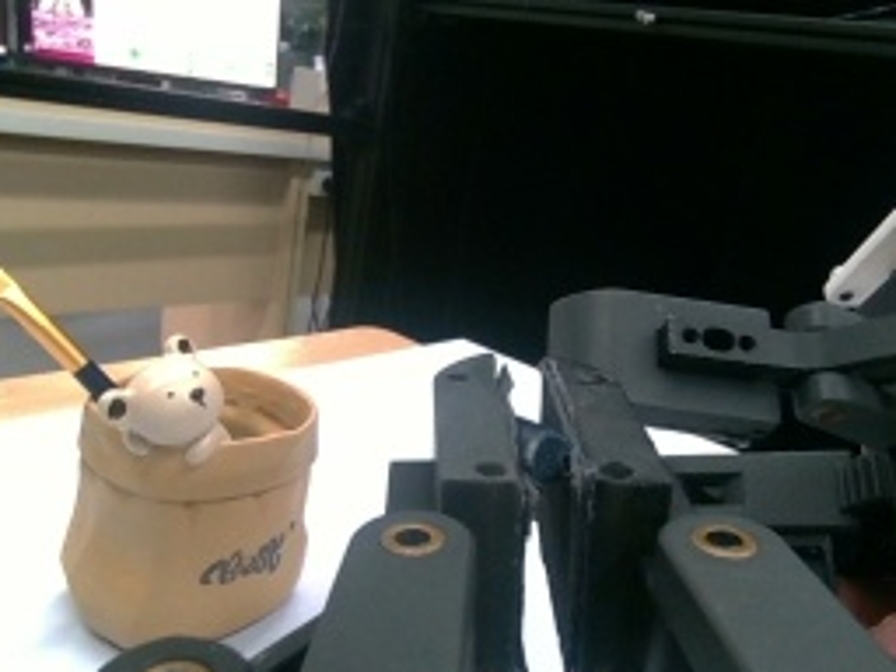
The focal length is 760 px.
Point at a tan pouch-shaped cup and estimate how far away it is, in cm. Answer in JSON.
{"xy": [183, 544], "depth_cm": 23.6}
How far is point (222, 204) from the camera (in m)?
1.71
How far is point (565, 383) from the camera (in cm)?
10.8
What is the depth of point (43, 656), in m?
0.24
